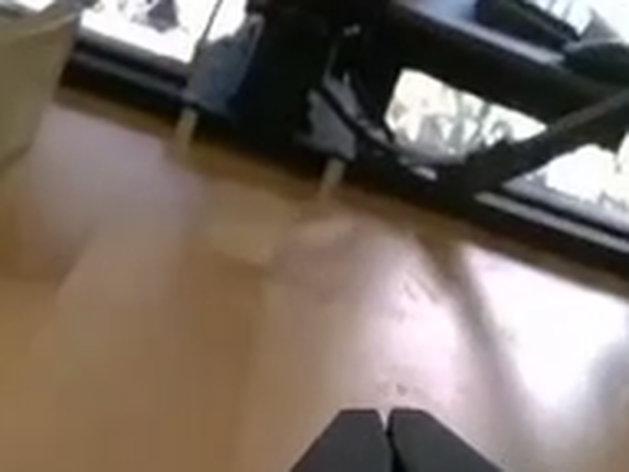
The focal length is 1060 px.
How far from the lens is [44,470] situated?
1.214ft

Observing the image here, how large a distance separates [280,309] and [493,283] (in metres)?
0.198

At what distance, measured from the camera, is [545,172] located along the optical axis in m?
0.852

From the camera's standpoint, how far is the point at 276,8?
28.85 inches

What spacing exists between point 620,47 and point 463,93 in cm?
17.9

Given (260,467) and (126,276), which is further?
(126,276)

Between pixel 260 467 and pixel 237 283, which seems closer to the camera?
pixel 260 467

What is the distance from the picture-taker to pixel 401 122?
0.827 meters

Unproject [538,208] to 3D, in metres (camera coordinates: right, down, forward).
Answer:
(0.170, -0.021, 0.819)

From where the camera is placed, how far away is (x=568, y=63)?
1171mm

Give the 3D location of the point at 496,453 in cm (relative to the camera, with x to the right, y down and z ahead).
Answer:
(8.4, 10.2, 49.5)

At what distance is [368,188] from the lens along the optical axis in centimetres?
78.2

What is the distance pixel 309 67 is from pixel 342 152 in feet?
0.210

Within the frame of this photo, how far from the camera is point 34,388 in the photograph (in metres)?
0.413

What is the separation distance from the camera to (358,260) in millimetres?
651

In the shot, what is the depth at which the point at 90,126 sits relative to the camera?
0.699 metres

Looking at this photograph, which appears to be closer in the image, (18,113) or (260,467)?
(260,467)

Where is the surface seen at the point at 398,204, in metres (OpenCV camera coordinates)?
(0.059, -0.022, 0.777)

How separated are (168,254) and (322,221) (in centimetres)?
14.8

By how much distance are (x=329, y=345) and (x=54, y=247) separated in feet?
0.482

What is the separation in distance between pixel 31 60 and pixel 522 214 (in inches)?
15.47
